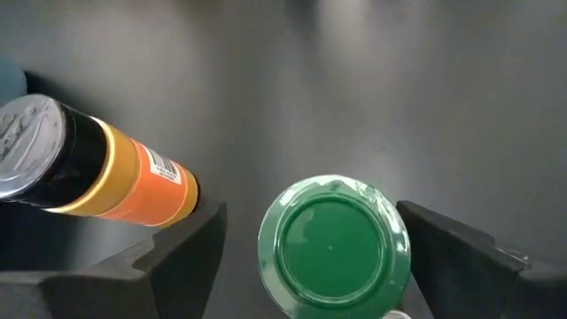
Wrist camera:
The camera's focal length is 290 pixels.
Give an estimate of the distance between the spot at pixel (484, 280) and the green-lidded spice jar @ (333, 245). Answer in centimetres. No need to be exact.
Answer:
4 cm.
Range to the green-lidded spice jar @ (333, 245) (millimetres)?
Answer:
82 mm.
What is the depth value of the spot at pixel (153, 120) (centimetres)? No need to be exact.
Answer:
24 cm.
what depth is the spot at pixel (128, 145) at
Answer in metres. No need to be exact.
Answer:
0.14 m.
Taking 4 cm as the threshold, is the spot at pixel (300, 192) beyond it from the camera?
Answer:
Yes.
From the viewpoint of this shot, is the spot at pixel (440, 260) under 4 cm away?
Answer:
No.
